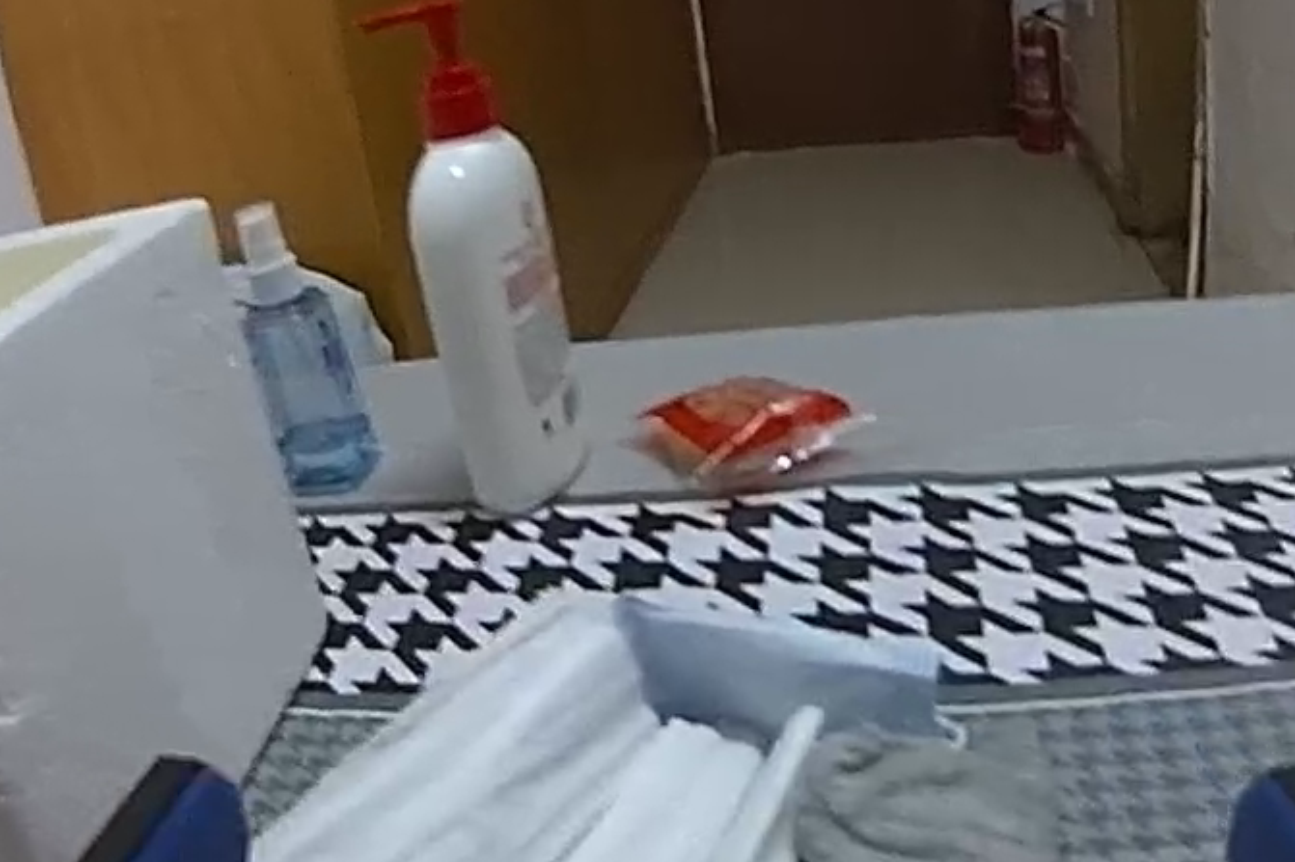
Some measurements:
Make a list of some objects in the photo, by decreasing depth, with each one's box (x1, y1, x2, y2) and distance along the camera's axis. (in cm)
1. red fire extinguisher: [1013, 8, 1067, 154]; 354.5 cm
2. clear blue spray bottle: [235, 202, 380, 499]; 50.0 cm
3. red snack packet: [635, 374, 868, 488]; 45.6 cm

